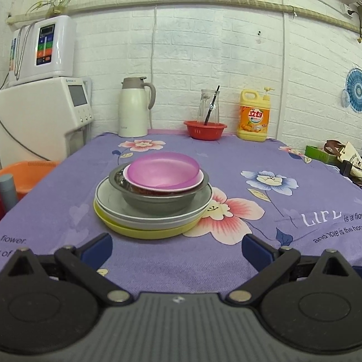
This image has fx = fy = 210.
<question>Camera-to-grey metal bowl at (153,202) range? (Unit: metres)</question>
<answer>0.250 meters</answer>
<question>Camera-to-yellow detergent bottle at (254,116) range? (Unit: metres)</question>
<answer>0.863 meters</answer>
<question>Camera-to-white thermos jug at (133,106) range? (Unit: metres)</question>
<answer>0.790 meters</answer>
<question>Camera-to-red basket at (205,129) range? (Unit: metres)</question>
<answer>0.800 meters</answer>
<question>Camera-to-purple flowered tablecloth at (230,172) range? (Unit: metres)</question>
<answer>0.498 meters</answer>
